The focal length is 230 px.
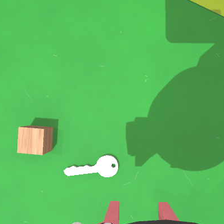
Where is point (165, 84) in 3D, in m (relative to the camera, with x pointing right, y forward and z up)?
(0.047, 0.207, 0.025)

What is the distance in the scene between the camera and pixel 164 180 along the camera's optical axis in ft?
0.68

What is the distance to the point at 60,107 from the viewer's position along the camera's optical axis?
0.711ft

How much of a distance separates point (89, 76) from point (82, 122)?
43 mm

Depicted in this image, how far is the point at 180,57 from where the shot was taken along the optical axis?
205 millimetres

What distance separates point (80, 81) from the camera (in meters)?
0.21

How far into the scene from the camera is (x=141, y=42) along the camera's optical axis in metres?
0.21

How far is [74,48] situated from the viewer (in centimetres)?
21.5

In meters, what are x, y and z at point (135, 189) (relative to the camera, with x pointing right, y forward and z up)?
(0.022, 0.210, -0.071)

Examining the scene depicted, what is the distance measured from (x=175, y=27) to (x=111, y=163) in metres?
0.13

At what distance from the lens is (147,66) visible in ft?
0.68

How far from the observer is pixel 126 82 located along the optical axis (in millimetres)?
210

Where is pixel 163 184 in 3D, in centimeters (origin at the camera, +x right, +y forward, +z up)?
(4.7, 20.7, -6.6)

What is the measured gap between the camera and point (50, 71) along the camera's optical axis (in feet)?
0.71
